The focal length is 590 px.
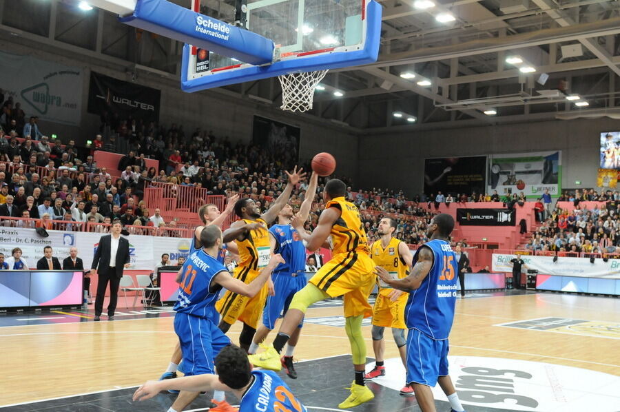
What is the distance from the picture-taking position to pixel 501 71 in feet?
91.3

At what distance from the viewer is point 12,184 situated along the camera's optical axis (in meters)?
15.8

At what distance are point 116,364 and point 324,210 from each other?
368 cm

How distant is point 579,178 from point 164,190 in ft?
84.1

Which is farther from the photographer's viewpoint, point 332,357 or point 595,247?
point 595,247

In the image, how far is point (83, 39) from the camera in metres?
25.8

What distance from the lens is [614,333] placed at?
42.0 feet

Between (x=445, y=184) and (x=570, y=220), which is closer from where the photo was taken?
(x=570, y=220)

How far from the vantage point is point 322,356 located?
334 inches

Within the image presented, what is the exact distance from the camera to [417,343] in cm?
480

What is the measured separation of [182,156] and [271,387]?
75.5 ft

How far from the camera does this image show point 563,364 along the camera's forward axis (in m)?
8.59

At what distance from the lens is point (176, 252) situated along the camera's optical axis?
54.8ft

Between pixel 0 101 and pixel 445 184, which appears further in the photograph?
pixel 445 184

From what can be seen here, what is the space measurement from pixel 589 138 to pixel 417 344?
3431 centimetres

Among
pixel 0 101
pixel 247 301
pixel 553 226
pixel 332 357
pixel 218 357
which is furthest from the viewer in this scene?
pixel 553 226

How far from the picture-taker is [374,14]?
24.2 feet

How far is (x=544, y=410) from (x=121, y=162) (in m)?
18.9

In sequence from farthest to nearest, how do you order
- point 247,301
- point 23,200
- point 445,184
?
point 445,184 > point 23,200 > point 247,301

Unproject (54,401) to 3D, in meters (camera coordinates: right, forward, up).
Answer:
(-2.44, 5.62, -1.86)

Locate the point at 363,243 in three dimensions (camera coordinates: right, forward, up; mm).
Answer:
(544, 5992, -382)

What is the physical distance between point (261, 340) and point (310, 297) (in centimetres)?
142

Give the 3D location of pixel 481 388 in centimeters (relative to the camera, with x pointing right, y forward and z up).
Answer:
(196, 675, -210)
